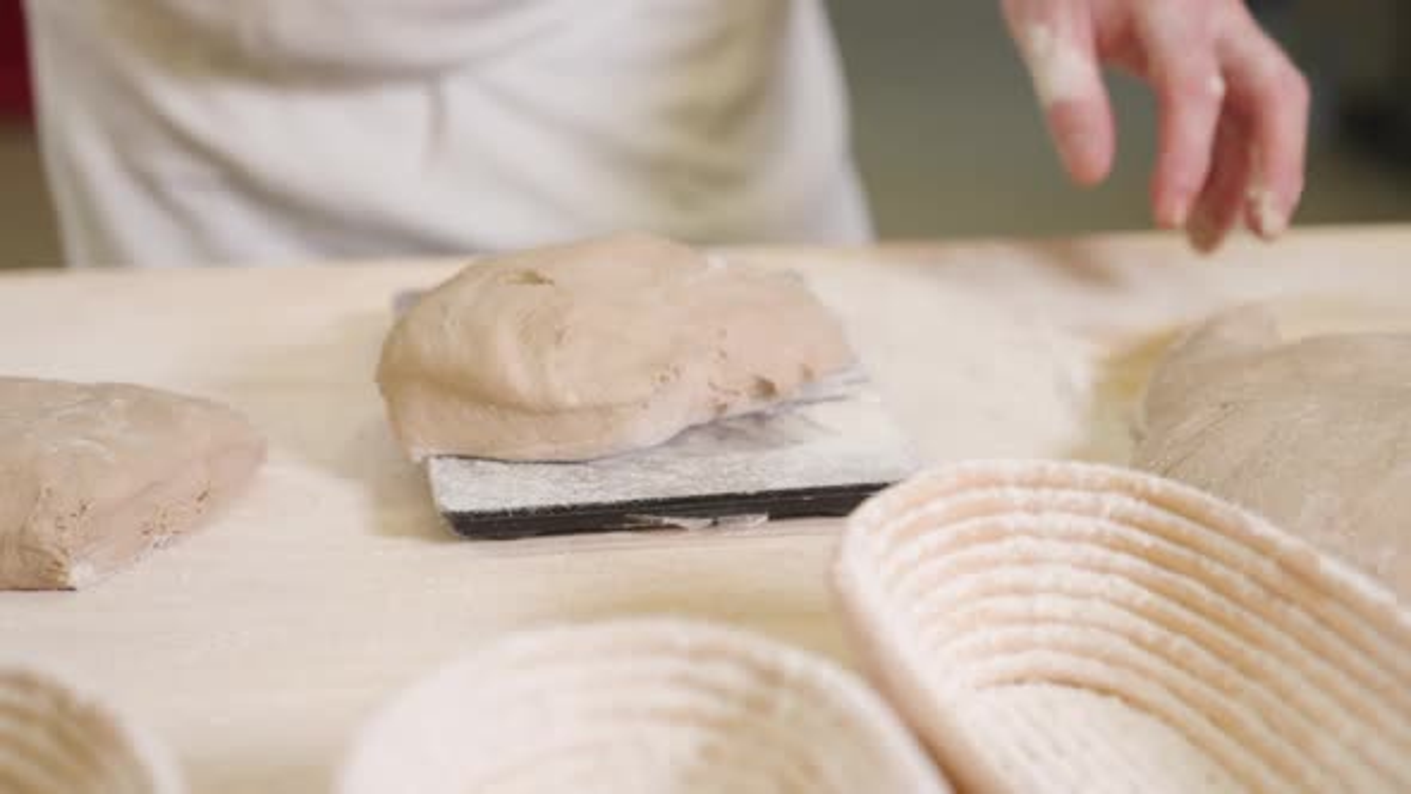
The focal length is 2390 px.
How far into the scene is the small dough portion located at 599,350, counting from the camera (cm)?
=> I'd say 102.9 cm.
Is the spot at 976,326 less than 67 cm from the camera?
=> no
Find the depth of the spot at 489,359. (Unit: cm)
=> Roughly 103.0 cm.
Estimate the distance between the camera and the spot at 845,424. (Unit: cm)
=> Approximately 105.2 cm.
What is the depth value of the spot at 816,455 (cm)?
=> Around 102.9 cm.
